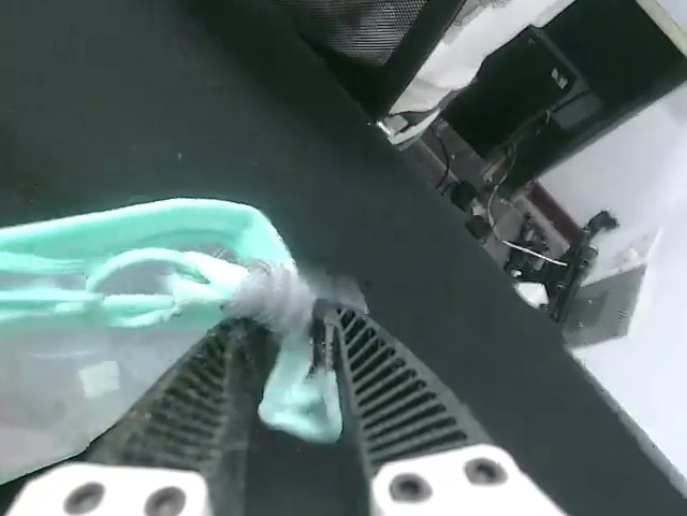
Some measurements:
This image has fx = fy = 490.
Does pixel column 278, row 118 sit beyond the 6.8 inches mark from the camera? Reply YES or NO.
YES
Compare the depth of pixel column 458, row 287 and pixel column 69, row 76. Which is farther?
My answer is pixel column 458, row 287.
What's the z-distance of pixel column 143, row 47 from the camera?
Somewhere near 15.7 inches.
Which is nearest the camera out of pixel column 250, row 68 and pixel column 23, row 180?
pixel column 23, row 180
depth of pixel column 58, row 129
Looks like 13.4 inches.
